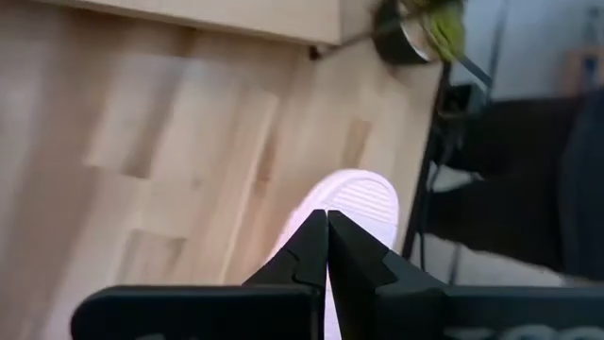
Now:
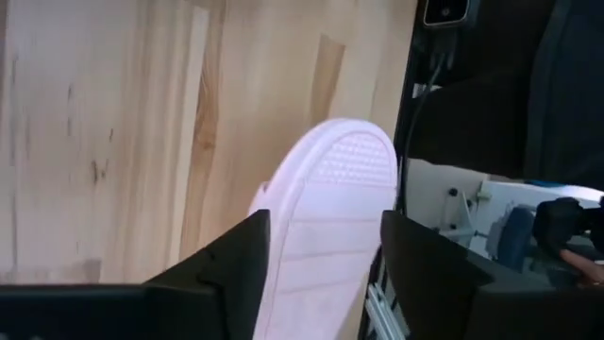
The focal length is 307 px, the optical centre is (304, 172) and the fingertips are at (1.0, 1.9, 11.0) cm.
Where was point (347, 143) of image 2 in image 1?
[357, 185]
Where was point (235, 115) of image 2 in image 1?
[286, 162]
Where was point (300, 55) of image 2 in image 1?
[336, 128]
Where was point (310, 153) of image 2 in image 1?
[327, 188]
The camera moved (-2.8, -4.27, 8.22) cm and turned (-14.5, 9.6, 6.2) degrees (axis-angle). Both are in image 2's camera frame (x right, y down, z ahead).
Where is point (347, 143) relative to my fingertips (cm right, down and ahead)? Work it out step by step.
Same point in image 1: (357, 185)
Lens distortion: small
With the camera's turn undone = (357, 185) rotated by (14.5, -9.6, -6.2) degrees = (302, 104)
Shift in x = 302 - 347 = -45 px
Pixels from centre = 302 - 304 = -2 px
Depth = (focal length * move right - pixels from centre * move ahead) / shift = (307 * (-2.8) - (-2) * 8.22) / (-45) = (-859.6 - (-16.44)) / (-45) = -843.16 / (-45) = 18.7 cm
Right of the camera = (x - centre x) * depth / focal length = (347 - 304) * 18.7 / 307 = 2.6 cm
Down from the camera = (y - centre y) * depth / focal length = (143 - 172) * 18.7 / 307 = -1.8 cm
From the fingertips = (right, down, depth) - fingertips = (2.6, -1.8, 18.7) - (1.0, 1.9, 11.0) = (1.6, -3.7, 7.7) cm
Would the fingertips close on that exact spot? no
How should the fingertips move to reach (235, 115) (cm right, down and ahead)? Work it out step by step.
Same point in image 1: (286, 162)
Lens distortion: small
With the camera's turn undone = (286, 162) rotated by (14.5, -9.6, -6.2) degrees = (226, 86)
Shift in y = 86 - 115 = -29 px
Pixels from centre = 86 - 172 = -86 px
Depth = (focal length * move down - pixels from centre * move ahead) / shift = (307 * (-4.27) - (-86) * 8.22) / (-29) = (-1310.89 - (-706.92)) / (-29) = -603.97 / (-29) = 20.8 cm
Right of the camera = (x - centre x) * depth / focal length = (235 - 304) * 20.8 / 307 = -4.7 cm
Down from the camera = (y - centre y) * depth / focal length = (115 - 172) * 20.8 / 307 = -3.9 cm
From the fingertips = (right, down, depth) - fingertips = (-4.7, -3.9, 20.8) - (1.0, 1.9, 11.0) = (-5.7, -5.8, 9.8) cm
Would the fingertips close on that exact spot? no
